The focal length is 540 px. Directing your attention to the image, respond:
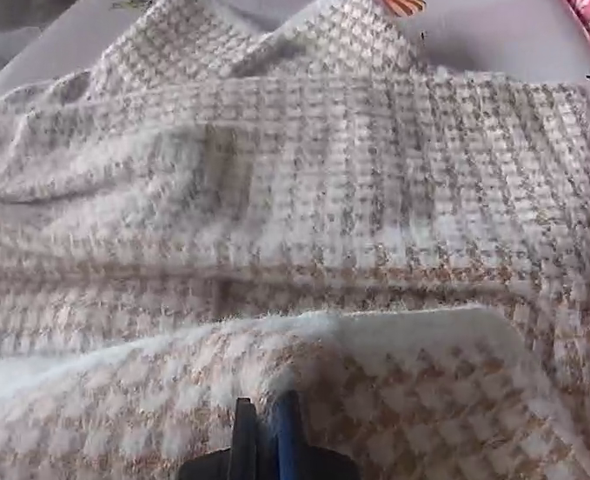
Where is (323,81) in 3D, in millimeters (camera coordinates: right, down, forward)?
(19, -100, 328)

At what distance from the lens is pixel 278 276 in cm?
23.2

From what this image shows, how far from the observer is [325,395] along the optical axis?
0.14 metres

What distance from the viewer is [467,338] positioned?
0.531 feet

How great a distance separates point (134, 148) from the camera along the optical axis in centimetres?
28.7

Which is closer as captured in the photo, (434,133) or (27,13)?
(434,133)

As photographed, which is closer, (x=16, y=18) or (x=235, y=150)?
(x=235, y=150)

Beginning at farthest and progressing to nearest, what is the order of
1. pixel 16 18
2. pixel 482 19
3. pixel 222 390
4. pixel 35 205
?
pixel 16 18, pixel 482 19, pixel 35 205, pixel 222 390

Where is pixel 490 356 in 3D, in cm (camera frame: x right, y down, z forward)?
(6.3, 3.6, 16.1)

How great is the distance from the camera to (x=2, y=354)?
23.6cm

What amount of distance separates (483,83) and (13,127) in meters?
0.32

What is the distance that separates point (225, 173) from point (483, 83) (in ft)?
0.57

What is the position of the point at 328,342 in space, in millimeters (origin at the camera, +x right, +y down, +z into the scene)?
(9, 28, 147)

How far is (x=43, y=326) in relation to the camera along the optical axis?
24.3 cm

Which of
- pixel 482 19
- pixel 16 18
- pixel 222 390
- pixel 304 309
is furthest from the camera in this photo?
pixel 16 18

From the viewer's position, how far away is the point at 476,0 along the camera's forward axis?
484 mm

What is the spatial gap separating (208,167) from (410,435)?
0.18 m

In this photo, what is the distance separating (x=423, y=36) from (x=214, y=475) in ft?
1.49

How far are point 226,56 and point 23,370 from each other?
0.27 metres

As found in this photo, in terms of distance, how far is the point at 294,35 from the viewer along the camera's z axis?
40.7 cm

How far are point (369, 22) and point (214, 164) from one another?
18.6 cm

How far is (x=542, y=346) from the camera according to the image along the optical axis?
0.672 ft

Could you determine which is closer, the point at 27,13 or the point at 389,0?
the point at 389,0
